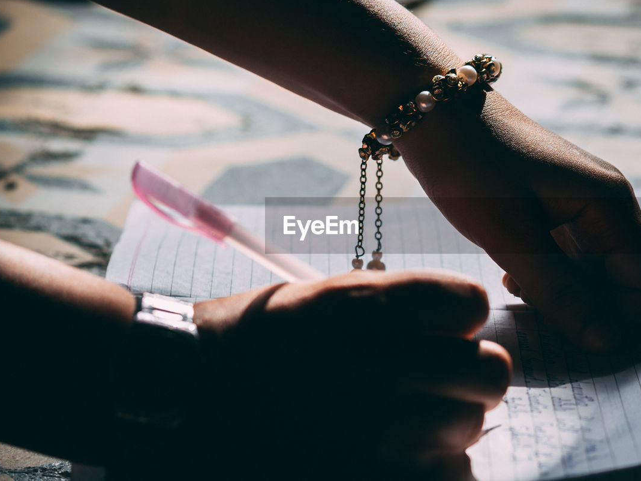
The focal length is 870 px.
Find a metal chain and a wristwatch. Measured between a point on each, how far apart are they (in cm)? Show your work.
Metal chain: pixel (361, 208), depth ≈ 36.5 cm
Wristwatch: pixel (155, 379), depth ≈ 25.7 cm
Difference in the image plane ≈ 7.9 cm
Depth difference = 36.5 - 25.7 = 10.8 cm
Total distance = sqrt(difference in the image plane^2 + depth difference^2) = sqrt(7.9^2 + 10.8^2) = 13.4 cm
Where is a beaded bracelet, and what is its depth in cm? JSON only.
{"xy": [403, 125], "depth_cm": 32.2}
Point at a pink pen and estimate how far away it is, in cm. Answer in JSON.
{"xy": [213, 223], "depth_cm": 33.7}
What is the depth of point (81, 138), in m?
0.483
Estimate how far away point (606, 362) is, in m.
0.310
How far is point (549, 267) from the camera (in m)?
0.311
